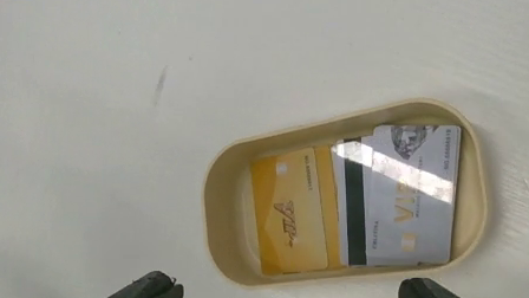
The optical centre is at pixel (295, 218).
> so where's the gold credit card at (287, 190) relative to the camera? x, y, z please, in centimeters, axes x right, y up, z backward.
[-0.6, 2.0, -36.9]
